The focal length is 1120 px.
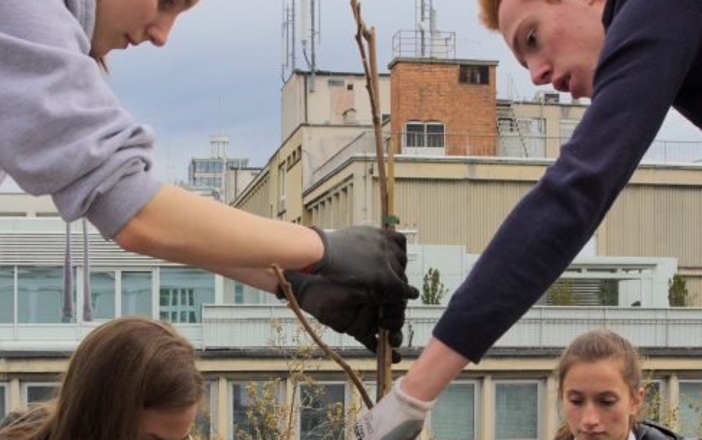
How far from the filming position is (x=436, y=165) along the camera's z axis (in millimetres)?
34668

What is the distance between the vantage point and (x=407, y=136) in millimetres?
39192

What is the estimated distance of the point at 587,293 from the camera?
2768 cm

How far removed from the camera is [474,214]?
34.7 meters

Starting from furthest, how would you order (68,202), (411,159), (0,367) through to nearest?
(411,159) > (0,367) > (68,202)

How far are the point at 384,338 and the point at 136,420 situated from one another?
443 millimetres

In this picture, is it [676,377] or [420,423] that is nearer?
[420,423]

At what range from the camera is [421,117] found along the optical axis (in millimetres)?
38244

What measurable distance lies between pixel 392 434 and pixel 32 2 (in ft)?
2.53

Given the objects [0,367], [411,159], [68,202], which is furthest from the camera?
[411,159]

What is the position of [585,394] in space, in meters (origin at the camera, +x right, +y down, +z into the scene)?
(0.59, 0.44, 2.84)

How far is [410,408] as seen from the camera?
158cm

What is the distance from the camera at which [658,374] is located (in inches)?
907

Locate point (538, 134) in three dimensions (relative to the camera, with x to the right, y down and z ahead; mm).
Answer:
(6768, -3039, 41240)

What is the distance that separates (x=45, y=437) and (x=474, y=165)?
1308 inches

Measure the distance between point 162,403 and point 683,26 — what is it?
3.30ft

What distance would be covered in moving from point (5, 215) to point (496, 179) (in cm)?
1517

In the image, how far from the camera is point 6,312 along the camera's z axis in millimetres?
24548

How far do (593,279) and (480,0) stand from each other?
26227mm

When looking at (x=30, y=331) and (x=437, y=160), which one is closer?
(x=30, y=331)

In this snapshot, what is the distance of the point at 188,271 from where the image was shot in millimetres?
24913

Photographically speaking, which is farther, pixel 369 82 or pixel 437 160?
pixel 437 160

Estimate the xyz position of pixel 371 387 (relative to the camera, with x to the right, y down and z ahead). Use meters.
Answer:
(0.22, 1.83, 12.19)
